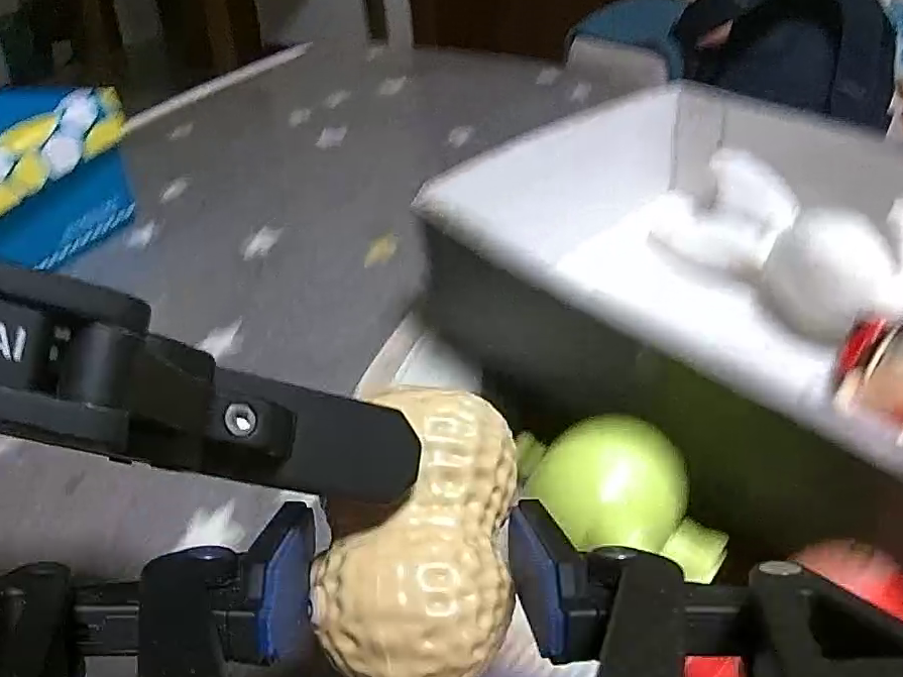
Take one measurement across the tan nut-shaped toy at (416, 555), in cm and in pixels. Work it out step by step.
Real size ~ 3.3 cm
Opposite edges: (323, 554), (503, 557)
Size in the image = sqrt((503 - 323)**2 + (557 - 554)**2) = 180 px
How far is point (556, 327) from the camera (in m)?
0.268
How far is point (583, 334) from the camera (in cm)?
25.6
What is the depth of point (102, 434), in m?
0.084
